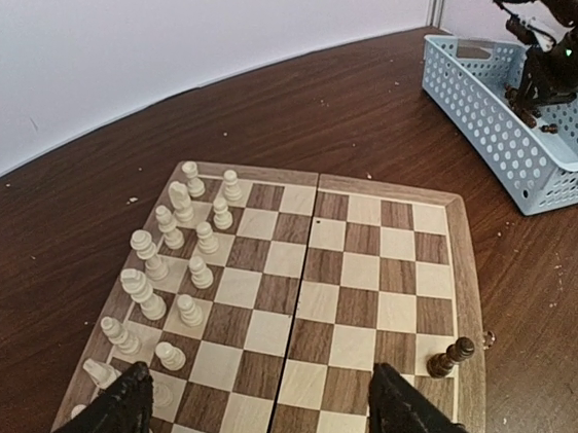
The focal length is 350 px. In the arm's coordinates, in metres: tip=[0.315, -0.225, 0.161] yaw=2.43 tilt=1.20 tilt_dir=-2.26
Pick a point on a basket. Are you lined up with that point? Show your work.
Basket: at (533, 163)
Spot straight below the gripper: (274, 429)
Error right in the picture ~ 0.266 m
Error up in the picture ~ 0.190 m
Picture right, in the arm's axes = (cos(yaw), sin(yaw)) = (cos(2.43), sin(2.43)) = (-0.757, 0.653)
Picture up, in the arm's axes = (-sin(yaw), cos(yaw)) = (-0.653, -0.757)
Move = error right * picture right + error up * picture up = 0.266 * (-0.757, 0.653) + 0.190 * (-0.653, -0.757) = (-0.325, 0.030) m
Goal = tip + move = (0.315, -0.225) + (-0.325, 0.030) = (-0.010, -0.195) m
Length of the move = sqrt((-0.325)**2 + 0.030**2) = 0.326 m
Lined up (within 0.02 m)? 0.326 >= 0.02, so no
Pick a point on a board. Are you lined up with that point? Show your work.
Board: at (380, 252)
Spot straight below the gripper: (274, 429)
Error right in the picture ~ 0.087 m
Error up in the picture ~ 0.129 m
Picture right, in the arm's axes = (cos(yaw), sin(yaw)) = (cos(2.43), sin(2.43)) = (-0.757, 0.653)
Picture up, in the arm's axes = (-sin(yaw), cos(yaw)) = (-0.653, -0.757)
Move = error right * picture right + error up * picture up = 0.087 * (-0.757, 0.653) + 0.129 * (-0.653, -0.757) = (-0.150, -0.041) m
Goal = tip + move = (0.315, -0.225) + (-0.150, -0.041) = (0.165, -0.266) m
Length of the move = sqrt((-0.150)**2 + (-0.041)**2) = 0.156 m
Lined up (within 0.02 m)? 0.156 >= 0.02, so no
